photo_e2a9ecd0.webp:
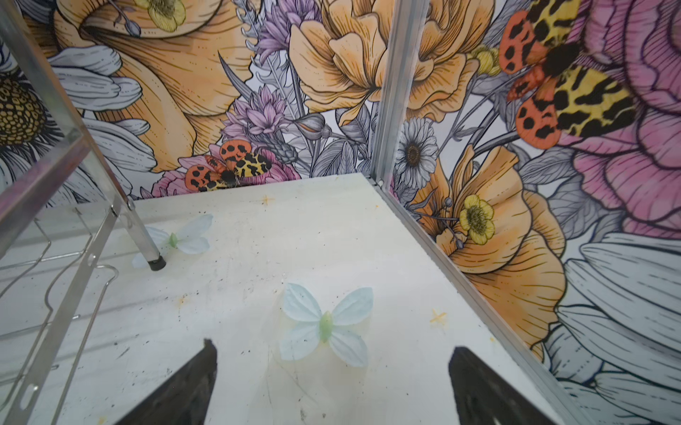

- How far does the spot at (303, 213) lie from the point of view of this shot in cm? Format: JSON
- {"answer_cm": 39}
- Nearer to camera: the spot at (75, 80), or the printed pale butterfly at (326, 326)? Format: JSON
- {"answer": "printed pale butterfly at (326, 326)"}
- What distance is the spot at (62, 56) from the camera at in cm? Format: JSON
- {"answer_cm": 30}
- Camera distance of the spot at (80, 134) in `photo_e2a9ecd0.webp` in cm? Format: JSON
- {"answer_cm": 19}
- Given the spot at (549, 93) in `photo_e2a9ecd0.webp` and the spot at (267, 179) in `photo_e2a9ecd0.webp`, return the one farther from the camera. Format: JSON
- {"answer": "spot at (267, 179) in `photo_e2a9ecd0.webp`"}
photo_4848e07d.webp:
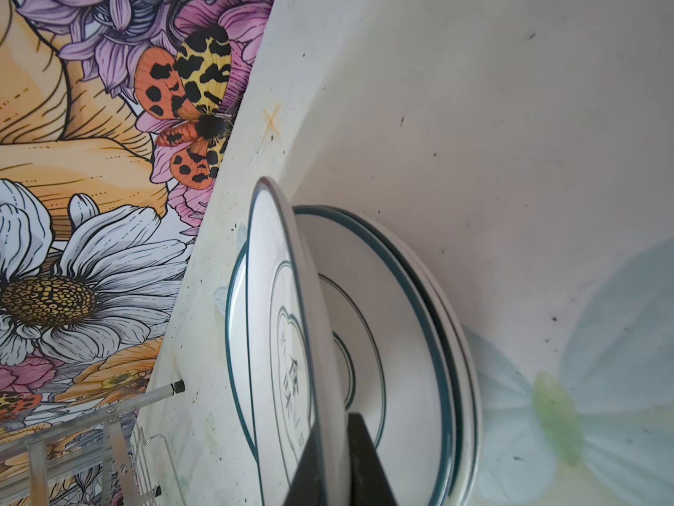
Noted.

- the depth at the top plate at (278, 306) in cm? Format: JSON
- {"answer_cm": 18}
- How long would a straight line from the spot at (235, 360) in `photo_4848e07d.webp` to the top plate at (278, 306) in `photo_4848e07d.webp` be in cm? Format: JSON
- {"answer_cm": 7}
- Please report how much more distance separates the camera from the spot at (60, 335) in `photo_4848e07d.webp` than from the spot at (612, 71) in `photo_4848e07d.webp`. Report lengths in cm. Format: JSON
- {"answer_cm": 29}
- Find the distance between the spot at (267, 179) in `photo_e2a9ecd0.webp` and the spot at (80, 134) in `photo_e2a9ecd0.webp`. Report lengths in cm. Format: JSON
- {"answer_cm": 30}
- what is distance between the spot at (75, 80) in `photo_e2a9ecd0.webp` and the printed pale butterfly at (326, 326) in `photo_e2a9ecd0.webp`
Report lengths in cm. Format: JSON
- {"answer_cm": 44}
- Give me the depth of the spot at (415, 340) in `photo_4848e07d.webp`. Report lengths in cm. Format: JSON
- {"answer_cm": 11}
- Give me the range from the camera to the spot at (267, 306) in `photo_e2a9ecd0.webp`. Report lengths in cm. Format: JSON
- {"answer_cm": 26}
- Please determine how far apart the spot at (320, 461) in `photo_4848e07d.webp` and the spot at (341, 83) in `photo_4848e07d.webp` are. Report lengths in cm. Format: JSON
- {"answer_cm": 18}
